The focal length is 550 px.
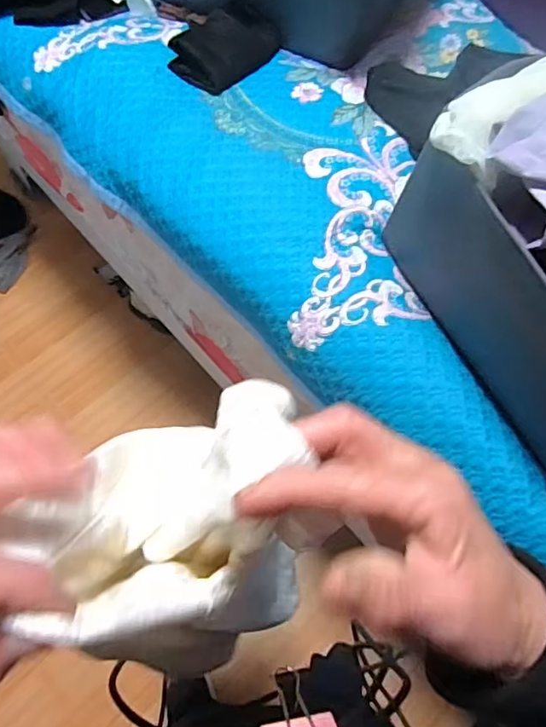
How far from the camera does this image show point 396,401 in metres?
0.615

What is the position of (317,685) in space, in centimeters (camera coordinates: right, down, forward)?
(2.6, 19.4, 35.6)

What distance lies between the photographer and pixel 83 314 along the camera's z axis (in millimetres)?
1402

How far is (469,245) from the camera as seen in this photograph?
0.518 meters

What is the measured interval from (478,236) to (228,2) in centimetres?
56.6

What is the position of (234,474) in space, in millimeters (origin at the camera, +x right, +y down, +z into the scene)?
(-16, 43, 225)

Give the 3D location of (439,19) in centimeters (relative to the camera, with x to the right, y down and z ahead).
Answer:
(24.7, -51.4, 78.3)

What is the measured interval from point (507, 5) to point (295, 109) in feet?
1.368

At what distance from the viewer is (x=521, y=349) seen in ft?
1.719

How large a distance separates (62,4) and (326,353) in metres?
0.675

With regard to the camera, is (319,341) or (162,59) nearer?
(319,341)

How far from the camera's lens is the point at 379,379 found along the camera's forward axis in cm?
62.0

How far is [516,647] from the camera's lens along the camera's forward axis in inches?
8.57

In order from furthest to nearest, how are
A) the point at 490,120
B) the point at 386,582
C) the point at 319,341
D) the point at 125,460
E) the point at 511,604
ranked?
the point at 319,341 → the point at 490,120 → the point at 125,460 → the point at 511,604 → the point at 386,582

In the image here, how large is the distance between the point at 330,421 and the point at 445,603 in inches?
2.84

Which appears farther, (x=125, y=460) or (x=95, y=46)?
(x=95, y=46)

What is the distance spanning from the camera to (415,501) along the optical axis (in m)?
0.209

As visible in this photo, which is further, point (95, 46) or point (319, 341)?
point (95, 46)

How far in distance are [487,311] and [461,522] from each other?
37.6 cm

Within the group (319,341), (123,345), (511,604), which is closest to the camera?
(511,604)

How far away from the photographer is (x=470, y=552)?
0.213 meters

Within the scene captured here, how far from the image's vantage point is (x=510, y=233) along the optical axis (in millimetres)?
460

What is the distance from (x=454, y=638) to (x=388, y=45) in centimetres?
81.8
